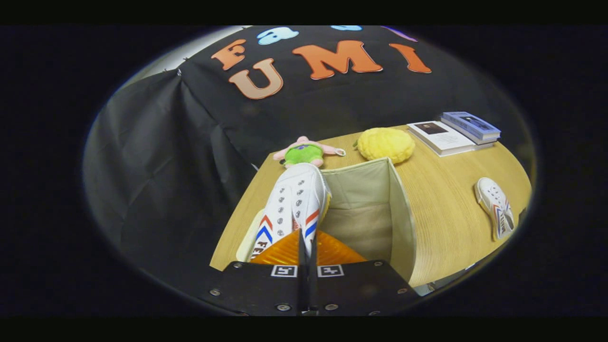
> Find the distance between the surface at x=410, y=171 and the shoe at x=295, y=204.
Roughly 362 millimetres.
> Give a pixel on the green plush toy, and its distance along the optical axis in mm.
x=305, y=153, 480 millimetres
